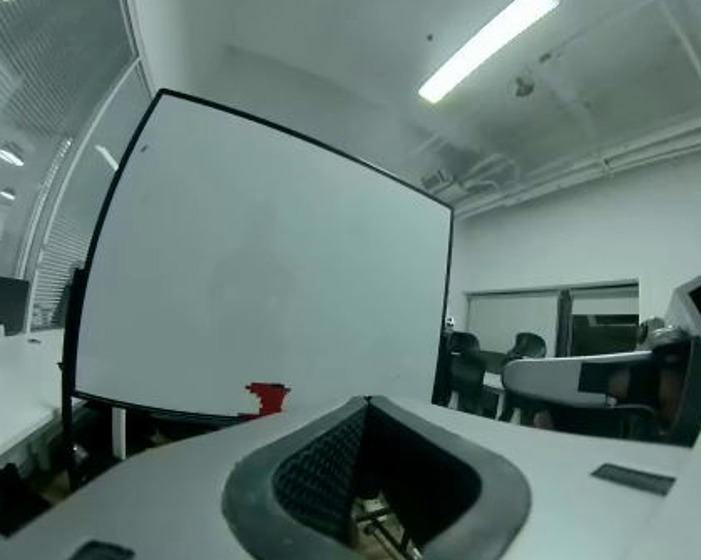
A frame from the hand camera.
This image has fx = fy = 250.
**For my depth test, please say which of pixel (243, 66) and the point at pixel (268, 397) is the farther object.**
Pixel (243, 66)

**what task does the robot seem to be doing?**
unclear, nothing is being held

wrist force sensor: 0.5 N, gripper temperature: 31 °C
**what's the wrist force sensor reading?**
the wrist force sensor reads 0.5 N.

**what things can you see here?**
there's a big whiteboard with a black frame, a jagged red patch, some desks, dark chairs, a ceiling light, pipes and a window.

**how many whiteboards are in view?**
there is one whiteboard.

